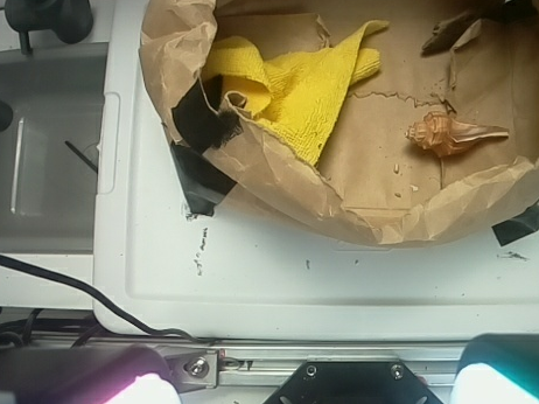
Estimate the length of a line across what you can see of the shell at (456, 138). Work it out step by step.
Actual size ≈ 2.6 cm
Edge pixels: (451, 156), (461, 122)
Apparent size = √((461 − 451)² + (156 − 122)²) = 35 px
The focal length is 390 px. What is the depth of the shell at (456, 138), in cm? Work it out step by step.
Distance from the camera = focal length × actual size / apparent size = 390 × 2.6 / 35 = 29.0 cm
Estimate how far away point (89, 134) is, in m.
0.297
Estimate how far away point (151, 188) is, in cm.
28.8
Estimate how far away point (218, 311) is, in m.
0.279
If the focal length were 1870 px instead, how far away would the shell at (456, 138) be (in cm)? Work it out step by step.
Distance from the camera = focal length × actual size / apparent size = 1870 × 2.6 / 35 = 138.9 cm
